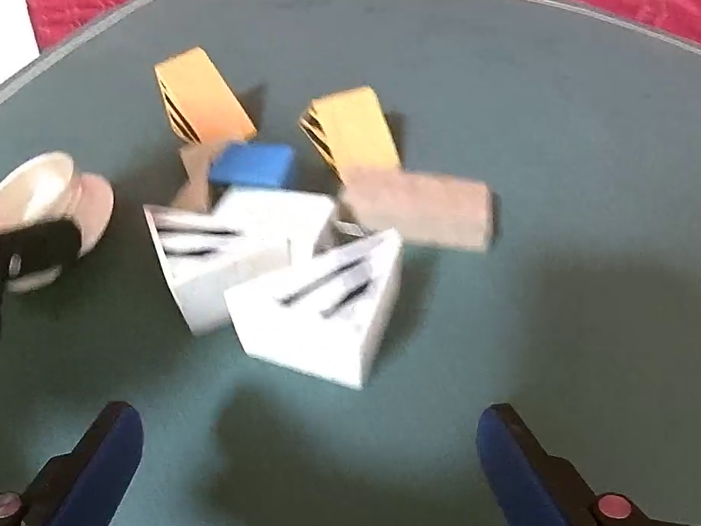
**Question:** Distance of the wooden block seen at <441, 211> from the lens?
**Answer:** ~17.7 cm

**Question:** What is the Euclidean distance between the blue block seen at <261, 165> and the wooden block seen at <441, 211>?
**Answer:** ~7.2 cm

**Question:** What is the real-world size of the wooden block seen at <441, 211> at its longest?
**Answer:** ~6.0 cm

